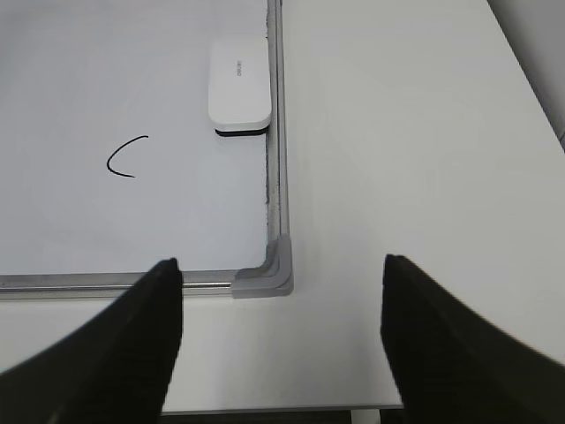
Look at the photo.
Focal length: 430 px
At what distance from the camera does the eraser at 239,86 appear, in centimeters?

45.1 cm

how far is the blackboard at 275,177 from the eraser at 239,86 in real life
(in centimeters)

12.1 cm

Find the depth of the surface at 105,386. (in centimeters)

7.2 cm

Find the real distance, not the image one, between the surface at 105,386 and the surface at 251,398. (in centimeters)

24.0 cm

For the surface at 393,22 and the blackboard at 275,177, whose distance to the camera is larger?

the surface at 393,22

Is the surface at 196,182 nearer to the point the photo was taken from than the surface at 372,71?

yes

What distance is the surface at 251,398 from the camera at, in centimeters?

28.8 cm

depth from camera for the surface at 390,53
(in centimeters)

51.5 cm

